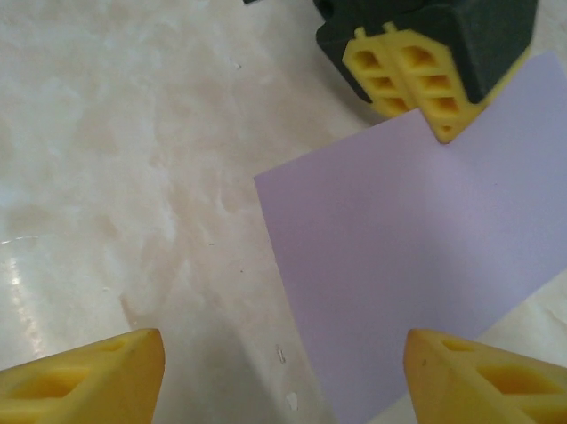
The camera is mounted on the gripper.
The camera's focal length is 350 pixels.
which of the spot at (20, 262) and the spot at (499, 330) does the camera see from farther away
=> The farther one is the spot at (499, 330).
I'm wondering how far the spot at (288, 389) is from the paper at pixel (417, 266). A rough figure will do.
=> Close to 7 centimeters.
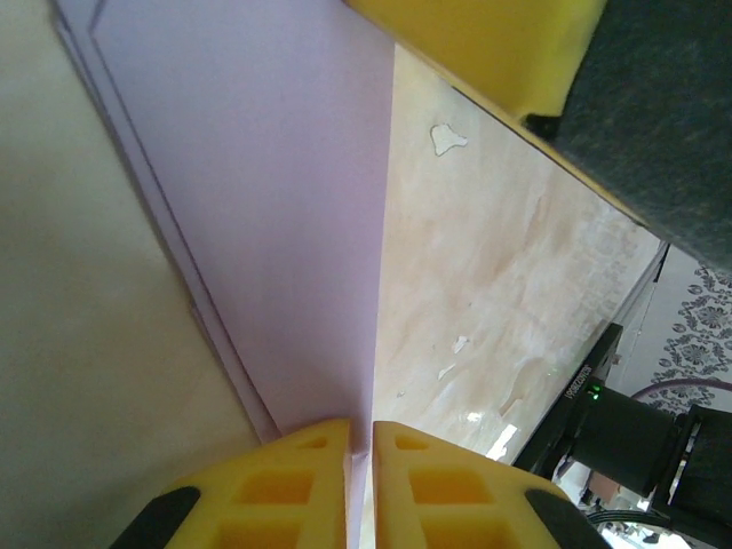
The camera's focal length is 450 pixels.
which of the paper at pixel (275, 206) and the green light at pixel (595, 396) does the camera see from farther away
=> The farther one is the green light.
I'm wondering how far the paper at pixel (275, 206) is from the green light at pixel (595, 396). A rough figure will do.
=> Close to 34 centimeters.
